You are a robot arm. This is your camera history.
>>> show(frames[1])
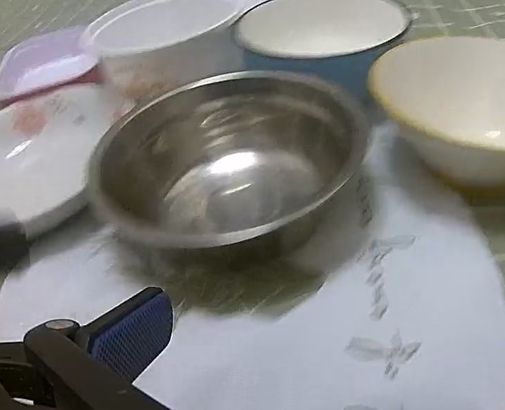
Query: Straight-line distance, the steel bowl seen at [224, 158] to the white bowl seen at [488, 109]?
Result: 7.4 inches.
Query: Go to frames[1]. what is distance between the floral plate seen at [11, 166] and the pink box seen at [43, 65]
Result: 8.4 inches.
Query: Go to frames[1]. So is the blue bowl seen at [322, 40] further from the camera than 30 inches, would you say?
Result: No.
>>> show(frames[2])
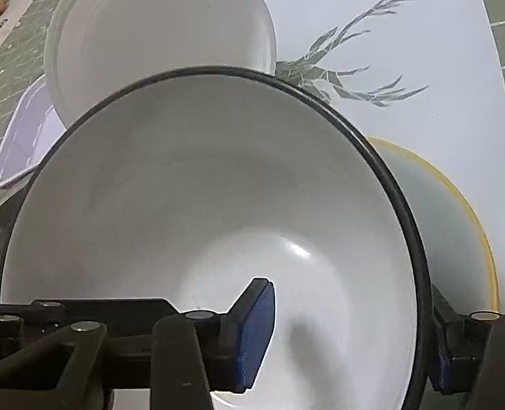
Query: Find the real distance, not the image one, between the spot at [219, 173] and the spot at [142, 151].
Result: 1.2 inches.
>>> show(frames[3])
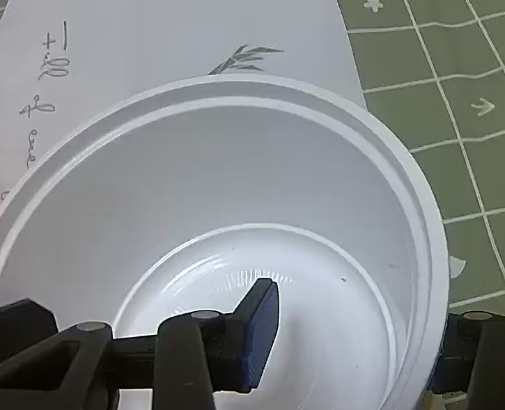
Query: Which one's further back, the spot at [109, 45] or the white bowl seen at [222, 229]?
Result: The spot at [109, 45].
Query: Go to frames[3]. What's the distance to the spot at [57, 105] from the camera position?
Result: 14.3 inches.
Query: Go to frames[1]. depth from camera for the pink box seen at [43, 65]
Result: 22.8 inches.
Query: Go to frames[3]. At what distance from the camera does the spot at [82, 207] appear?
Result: 7.4 inches.
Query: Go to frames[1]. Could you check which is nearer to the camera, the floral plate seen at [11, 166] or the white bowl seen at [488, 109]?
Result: The white bowl.
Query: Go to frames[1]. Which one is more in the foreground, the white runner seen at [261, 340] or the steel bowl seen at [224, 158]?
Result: The white runner.
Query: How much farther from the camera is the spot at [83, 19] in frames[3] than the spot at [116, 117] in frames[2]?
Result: 8.8 inches.
